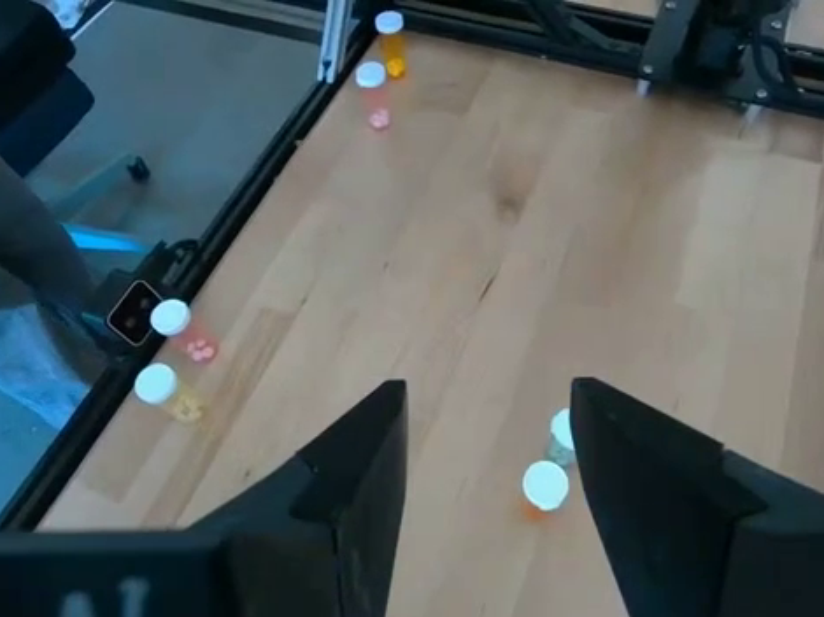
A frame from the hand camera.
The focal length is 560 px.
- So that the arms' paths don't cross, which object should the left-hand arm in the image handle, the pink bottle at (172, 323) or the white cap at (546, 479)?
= the pink bottle
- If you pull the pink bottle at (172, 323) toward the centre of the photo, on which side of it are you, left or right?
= right
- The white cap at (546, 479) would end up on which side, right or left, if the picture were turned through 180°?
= left
